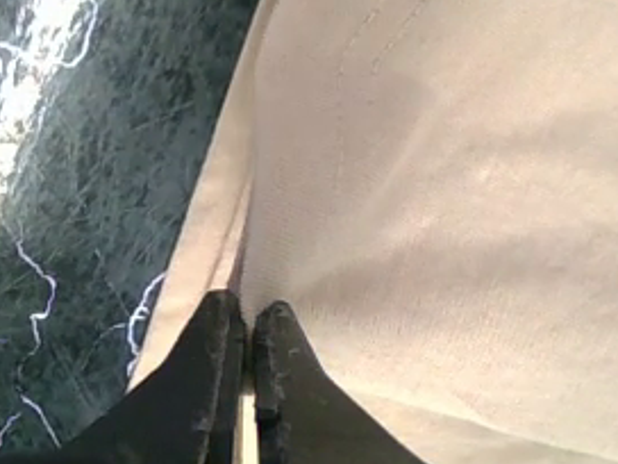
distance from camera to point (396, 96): 166 millimetres.
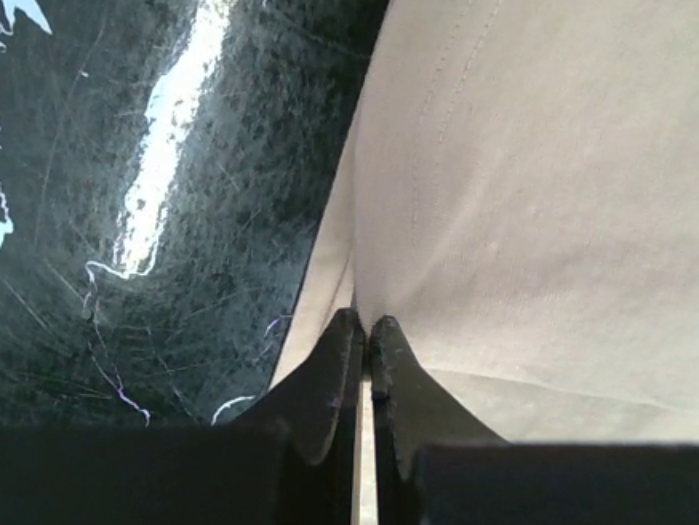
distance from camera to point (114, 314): 180 millimetres.
